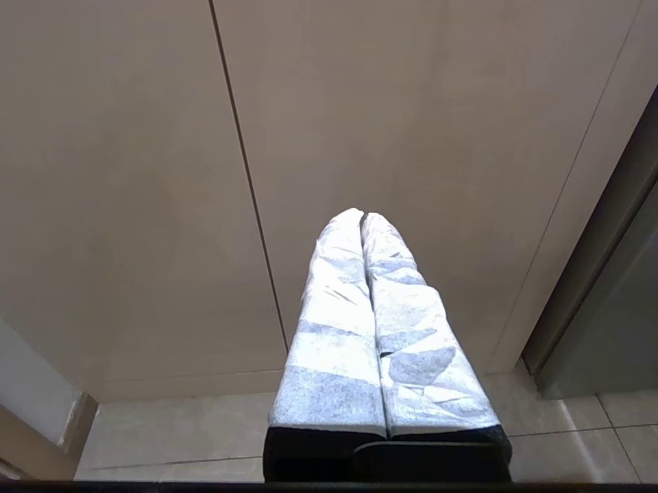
Which is closer to the camera if you compare point [247, 244] and point [109, 343]?
(a) point [109, 343]
(b) point [247, 244]
=> b
Taking 0.46 m as the threshold, is point [497, 127] beyond it from the camera?
(a) No
(b) Yes
=> b
Could you tell me how far apart point [622, 175] and point [634, 424] really are?
(a) 1.36 m
(b) 0.67 m
(c) 0.33 m
=> b
Point [495, 193] from point [247, 244], distance?
(a) 0.15 m
(b) 0.64 m
(c) 0.39 m
(d) 0.24 m
=> c
If you stretched a string from point [109, 343] straight to point [15, 255], how long would it be?
(a) 0.15 m
(b) 0.08 m
(c) 0.29 m
=> c
I'd like the distance from the camera to point [495, 193].
(a) 0.69 m
(b) 1.38 m
=> a
